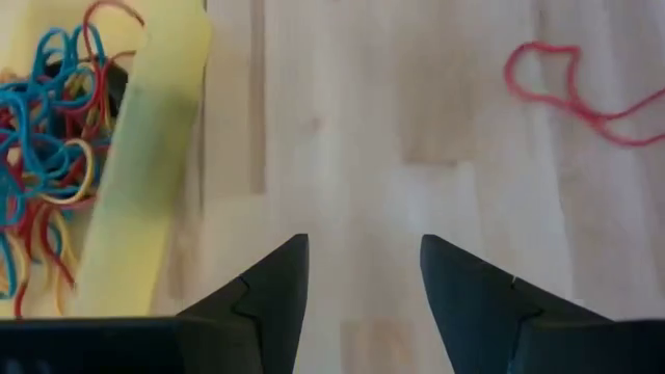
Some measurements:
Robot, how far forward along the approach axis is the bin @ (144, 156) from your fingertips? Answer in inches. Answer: About 3.2 inches.
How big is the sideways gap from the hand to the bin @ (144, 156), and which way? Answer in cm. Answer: 11.5 centimetres to the left.
